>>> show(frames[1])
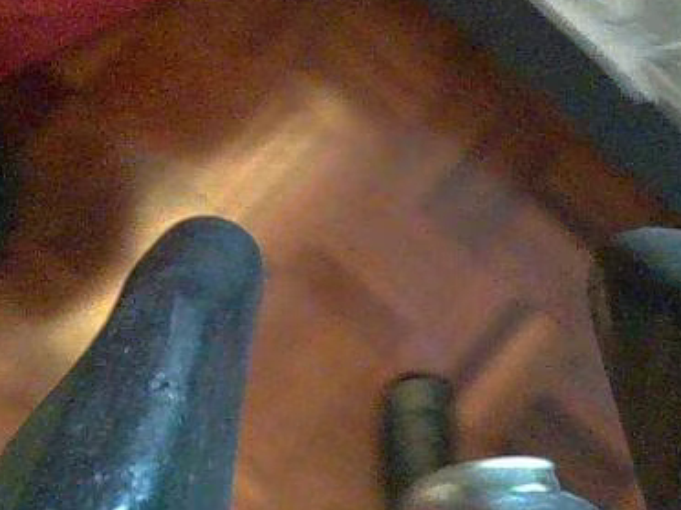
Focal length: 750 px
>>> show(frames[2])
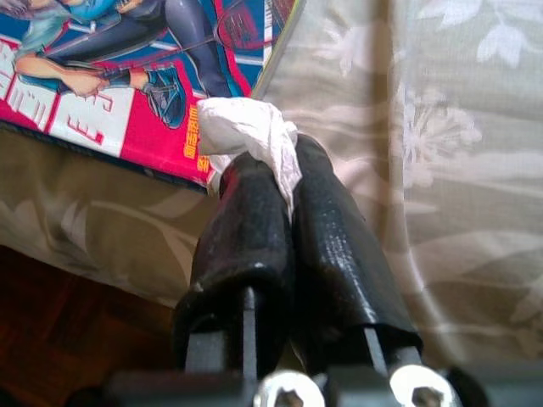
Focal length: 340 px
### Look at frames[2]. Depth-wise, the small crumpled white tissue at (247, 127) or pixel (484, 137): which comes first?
small crumpled white tissue at (247, 127)

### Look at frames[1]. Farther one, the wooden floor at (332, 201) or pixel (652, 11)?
wooden floor at (332, 201)

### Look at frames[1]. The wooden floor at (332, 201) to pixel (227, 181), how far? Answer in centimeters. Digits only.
9.8

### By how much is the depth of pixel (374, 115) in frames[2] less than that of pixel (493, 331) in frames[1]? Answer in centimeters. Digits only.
49.5

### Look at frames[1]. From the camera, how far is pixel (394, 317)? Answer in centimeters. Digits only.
67.5

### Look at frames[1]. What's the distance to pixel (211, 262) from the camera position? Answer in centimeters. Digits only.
8.5

